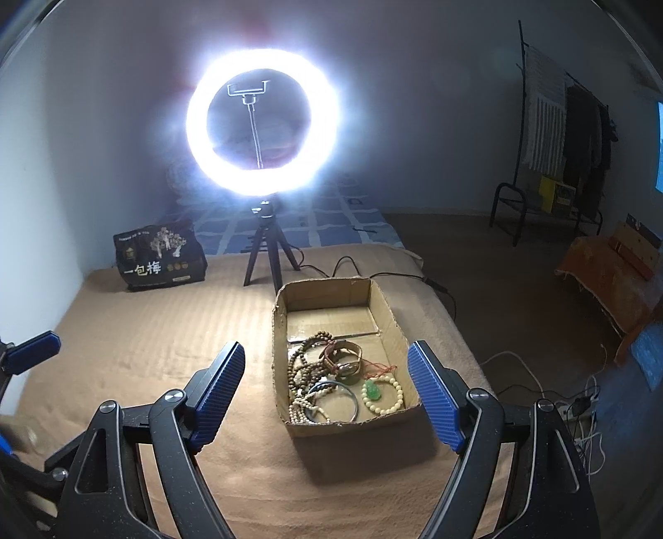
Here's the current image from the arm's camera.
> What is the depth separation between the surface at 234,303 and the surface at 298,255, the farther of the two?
15.6 cm
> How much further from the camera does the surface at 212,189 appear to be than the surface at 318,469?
87.4 cm
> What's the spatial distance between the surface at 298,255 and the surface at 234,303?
22.5 cm
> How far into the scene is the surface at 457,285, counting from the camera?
110.1 cm
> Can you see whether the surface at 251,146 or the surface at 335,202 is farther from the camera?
the surface at 335,202
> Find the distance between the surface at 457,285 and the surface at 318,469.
108.4 cm
